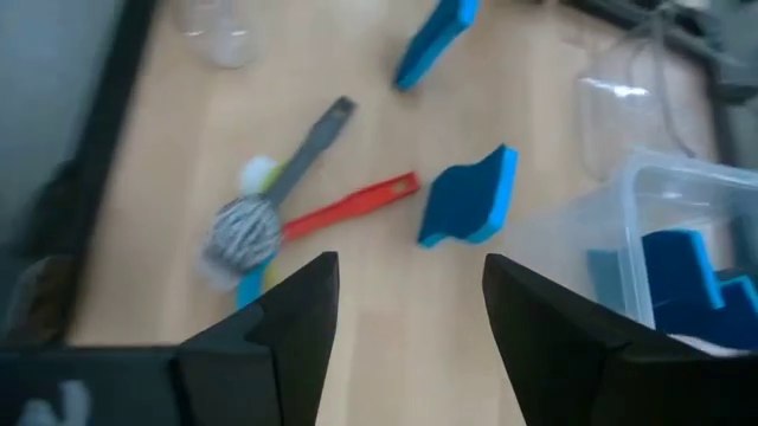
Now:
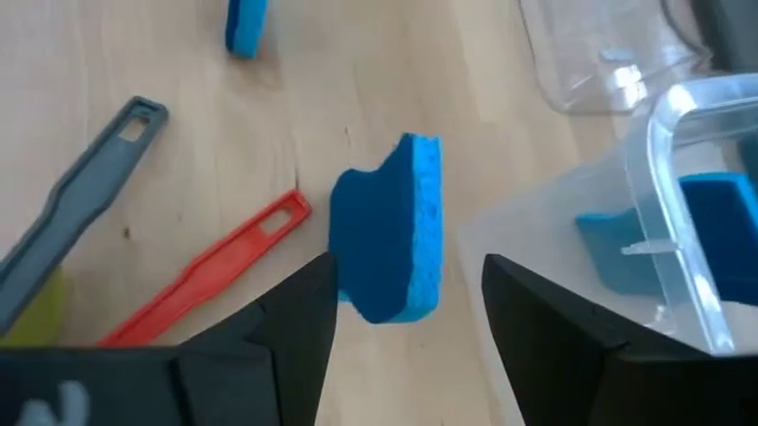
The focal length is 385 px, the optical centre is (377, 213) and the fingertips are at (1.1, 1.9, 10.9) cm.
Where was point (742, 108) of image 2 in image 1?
[690, 178]
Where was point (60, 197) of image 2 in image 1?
[310, 135]
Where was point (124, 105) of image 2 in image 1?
[337, 99]
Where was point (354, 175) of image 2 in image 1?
[455, 170]
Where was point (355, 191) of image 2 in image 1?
[454, 178]
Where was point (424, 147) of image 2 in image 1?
[510, 154]
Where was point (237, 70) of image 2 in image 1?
[397, 95]
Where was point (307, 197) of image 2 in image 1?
[419, 178]
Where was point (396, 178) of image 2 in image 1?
[486, 172]
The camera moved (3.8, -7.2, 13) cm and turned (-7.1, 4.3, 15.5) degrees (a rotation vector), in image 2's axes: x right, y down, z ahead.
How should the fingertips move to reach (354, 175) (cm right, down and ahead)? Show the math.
In image 1: (455, 170)
Lens distortion: small
Without the rotation = (455, 170) rotated by (7.1, -4.3, -15.5) degrees = (406, 106)
Disparity in y = 106 − 175 = -69 px
Pixels from centre = 106 − 213 = -107 px
Depth = (focal length × move down − pixels from centre × move ahead) / disparity = (385 × (-7.2) − (-107) × 13) / (-69) = (-2772 − (-1391)) / (-69) = -1381 / (-69) = 20.0 cm
Right of the camera = (x − centre x) × depth / focal length = (354 − 377) × 20.0 / 385 = -1.2 cm
Down from the camera = (y − centre y) × depth / focal length = (175 − 213) × 20.0 / 385 = -2.0 cm
From the fingertips = (right, down, depth) − fingertips = (-1.2, -2.0, 20.0) − (1.1, 1.9, 10.9) = (-2.3, -3.9, 9.1) cm
Between the fingers? no
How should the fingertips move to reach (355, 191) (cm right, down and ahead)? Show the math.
In image 1: (454, 178)
Lens distortion: small
Without the rotation = (454, 178) rotated by (7.1, -4.3, -15.5) degrees = (407, 115)
Disparity in y = 115 − 191 = -76 px
Pixels from centre = 115 − 213 = -98 px
Depth = (focal length × move down − pixels from centre × move ahead) / disparity = (385 × (-7.2) − (-98) × 13) / (-76) = (-2772 − (-1274)) / (-76) = -1498 / (-76) = 19.7 cm
Right of the camera = (x − centre x) × depth / focal length = (355 − 377) × 19.7 / 385 = -1.1 cm
Down from the camera = (y − centre y) × depth / focal length = (191 − 213) × 19.7 / 385 = -1.1 cm
From the fingertips = (right, down, depth) − fingertips = (-1.1, -1.1, 19.7) − (1.1, 1.9, 10.9) = (-2.2, -3.0, 8.8) cm
Between the fingers? no
